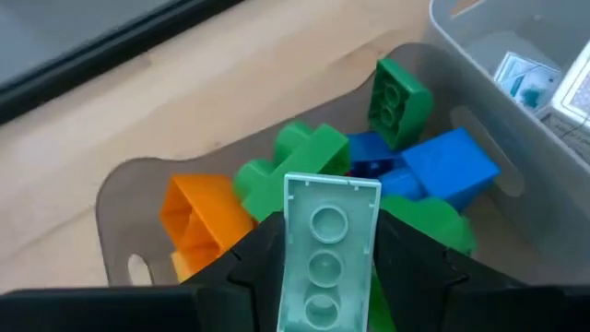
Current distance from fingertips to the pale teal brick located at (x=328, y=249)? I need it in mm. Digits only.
11

